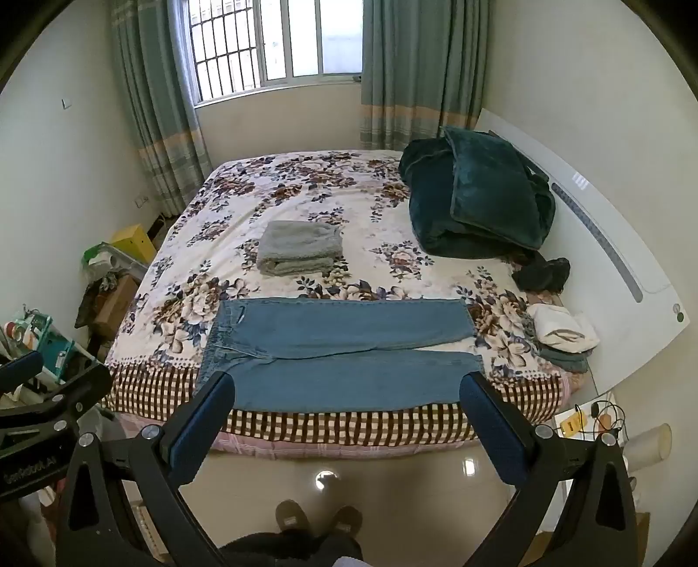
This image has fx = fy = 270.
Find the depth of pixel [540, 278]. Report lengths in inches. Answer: 34.8 in.
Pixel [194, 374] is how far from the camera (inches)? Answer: It's 28.3 in away.
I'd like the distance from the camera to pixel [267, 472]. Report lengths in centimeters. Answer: Roughly 94.5 cm.
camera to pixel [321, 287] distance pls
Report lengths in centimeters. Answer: That's 93.9 cm.
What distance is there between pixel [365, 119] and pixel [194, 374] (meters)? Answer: It's about 1.886 m.
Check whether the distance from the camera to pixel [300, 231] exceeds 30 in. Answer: Yes.
